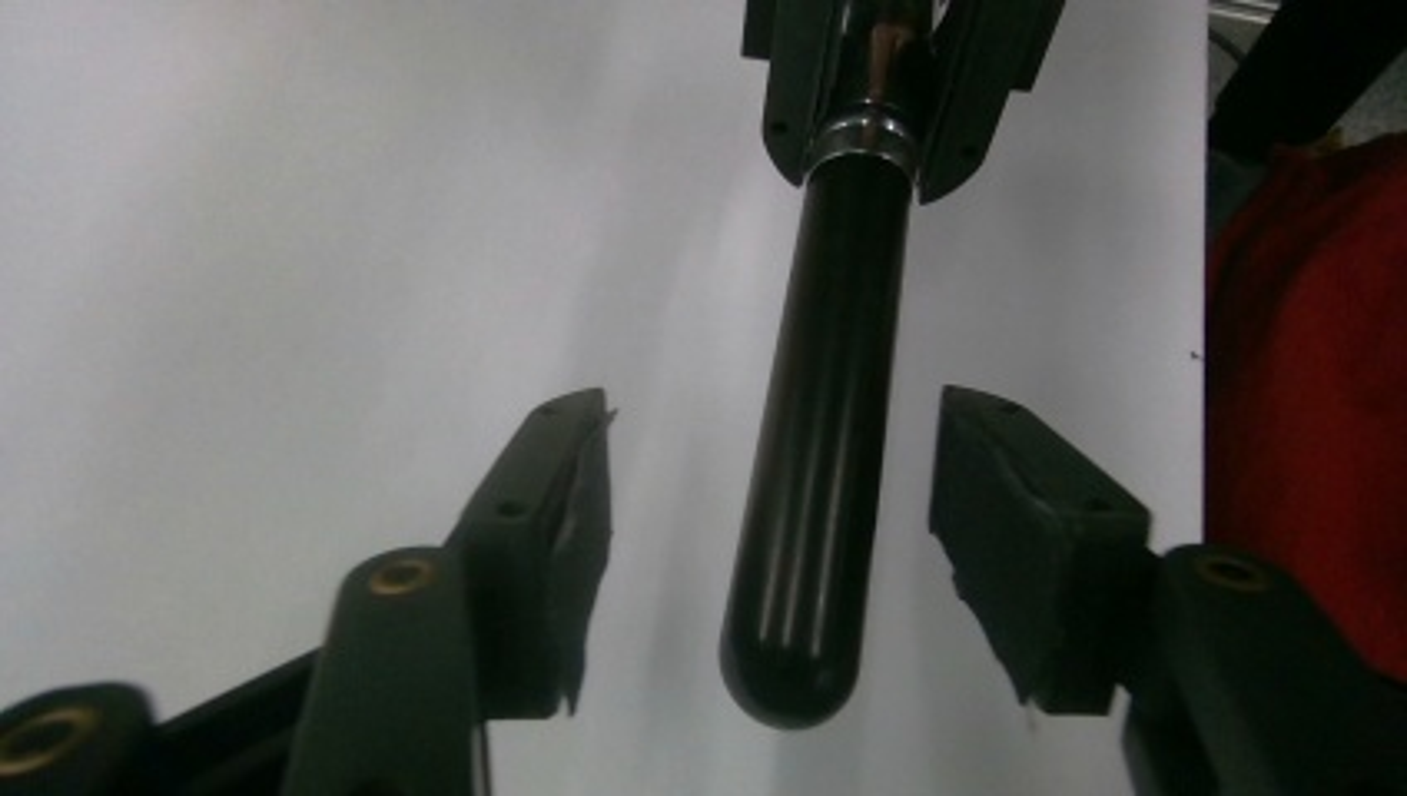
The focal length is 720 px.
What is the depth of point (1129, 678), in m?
0.069
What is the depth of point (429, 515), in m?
0.157
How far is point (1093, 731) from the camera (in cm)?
15.1
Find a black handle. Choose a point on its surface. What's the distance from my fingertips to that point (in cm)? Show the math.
Where the fingertips would meet: pixel (765, 446), depth ≈ 11.4 cm
Black handle: pixel (794, 631), depth ≈ 7.8 cm
Ahead = object depth − fingertip depth = 7.8 − 11.4 = -3.6 cm
Right of the fingertips ≈ 0.0 cm
Down from the fingertips ≈ 1.8 cm
Total distance = √(ahead² + right² + down²) = √((-3.6)² + 0.0² + 1.8²) = 4.0 cm
